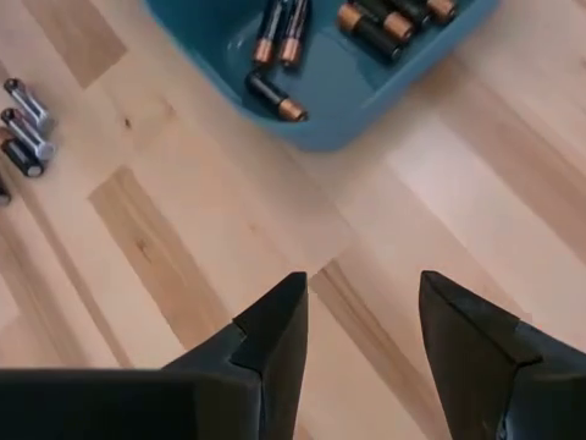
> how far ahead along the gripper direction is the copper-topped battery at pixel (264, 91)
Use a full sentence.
Measured along the approach axis, the fingertips are short of the copper-topped battery at pixel (264, 91) by 178 millimetres.
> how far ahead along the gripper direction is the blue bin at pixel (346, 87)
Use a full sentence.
Measured along the approach axis, the fingertips are short of the blue bin at pixel (346, 87) by 180 millimetres.
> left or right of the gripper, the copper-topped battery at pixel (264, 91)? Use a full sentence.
To center on the copper-topped battery at pixel (264, 91), the arm must translate left.
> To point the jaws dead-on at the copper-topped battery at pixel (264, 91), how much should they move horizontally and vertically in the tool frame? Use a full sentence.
Aligning the claw with the copper-topped battery at pixel (264, 91) in the gripper's own frame takes 49 millimetres to the left and 47 millimetres up.
